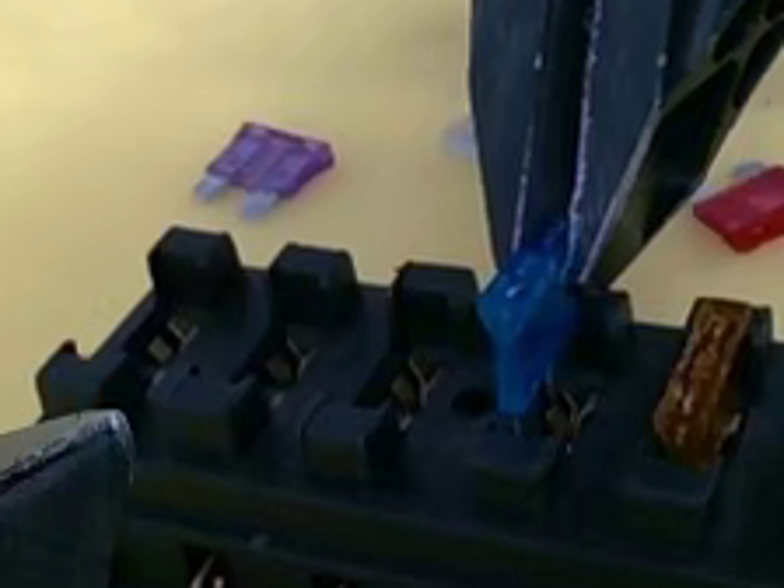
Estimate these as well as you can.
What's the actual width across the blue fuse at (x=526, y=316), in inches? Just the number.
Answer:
0.4
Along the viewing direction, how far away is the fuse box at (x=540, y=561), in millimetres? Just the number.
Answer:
131
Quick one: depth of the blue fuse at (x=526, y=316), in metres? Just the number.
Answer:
0.134
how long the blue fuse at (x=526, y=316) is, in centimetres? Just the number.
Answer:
1.7
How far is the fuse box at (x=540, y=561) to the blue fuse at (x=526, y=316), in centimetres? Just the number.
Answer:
2.4
